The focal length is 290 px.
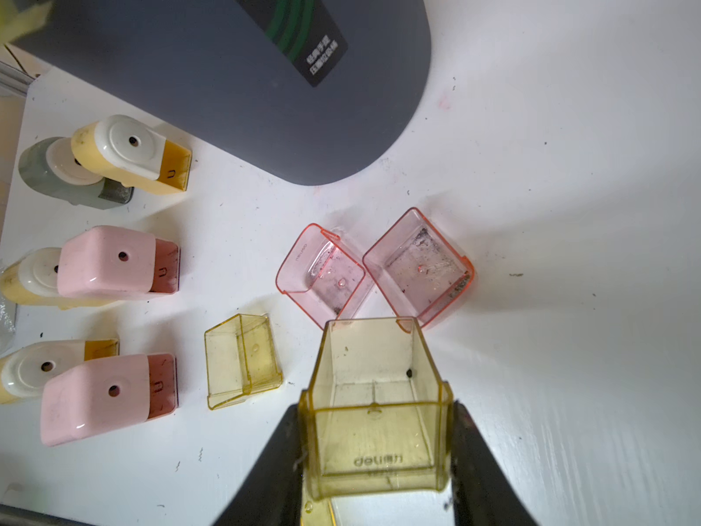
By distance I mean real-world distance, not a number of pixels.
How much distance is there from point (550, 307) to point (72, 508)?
0.515m

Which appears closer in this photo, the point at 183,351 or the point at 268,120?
the point at 268,120

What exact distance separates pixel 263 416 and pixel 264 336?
6.1cm

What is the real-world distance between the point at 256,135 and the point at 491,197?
0.156 meters

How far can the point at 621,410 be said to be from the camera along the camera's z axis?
146mm

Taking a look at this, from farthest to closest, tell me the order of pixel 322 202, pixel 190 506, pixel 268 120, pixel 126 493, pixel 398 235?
pixel 126 493, pixel 190 506, pixel 322 202, pixel 398 235, pixel 268 120

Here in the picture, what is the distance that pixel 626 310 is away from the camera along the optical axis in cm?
15.0

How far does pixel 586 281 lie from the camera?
0.161 metres

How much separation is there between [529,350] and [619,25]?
0.200 meters

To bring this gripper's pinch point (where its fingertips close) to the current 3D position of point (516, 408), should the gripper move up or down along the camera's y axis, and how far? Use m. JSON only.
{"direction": "down", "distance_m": 0.032}

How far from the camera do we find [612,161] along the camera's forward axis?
16.2 cm

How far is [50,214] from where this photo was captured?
1.658ft

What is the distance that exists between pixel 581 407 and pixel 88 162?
1.460ft

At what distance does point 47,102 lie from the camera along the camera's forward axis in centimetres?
59.2

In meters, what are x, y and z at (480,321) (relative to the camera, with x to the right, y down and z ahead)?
(0.085, 0.035, 0.186)

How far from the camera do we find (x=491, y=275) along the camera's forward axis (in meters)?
0.186

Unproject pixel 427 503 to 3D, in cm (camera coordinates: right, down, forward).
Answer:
(5.0, 14.3, 18.6)

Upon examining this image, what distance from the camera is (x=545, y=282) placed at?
171mm

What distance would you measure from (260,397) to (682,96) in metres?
0.348

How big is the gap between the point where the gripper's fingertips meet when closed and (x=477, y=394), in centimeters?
11.5

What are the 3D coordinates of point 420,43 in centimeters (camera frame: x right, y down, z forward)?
(5.1, -14.7, 20.5)

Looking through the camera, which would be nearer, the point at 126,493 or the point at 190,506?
the point at 190,506

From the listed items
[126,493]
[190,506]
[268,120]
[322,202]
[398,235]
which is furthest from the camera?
[126,493]

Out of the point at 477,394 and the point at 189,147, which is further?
the point at 189,147

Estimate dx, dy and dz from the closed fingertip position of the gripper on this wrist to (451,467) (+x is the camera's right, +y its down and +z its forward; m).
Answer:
(0.018, 0.002, -0.018)

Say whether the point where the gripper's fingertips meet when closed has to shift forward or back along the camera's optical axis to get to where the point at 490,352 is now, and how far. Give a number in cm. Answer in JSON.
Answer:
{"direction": "forward", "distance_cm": 8.5}

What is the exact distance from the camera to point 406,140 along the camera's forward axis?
9.02 inches
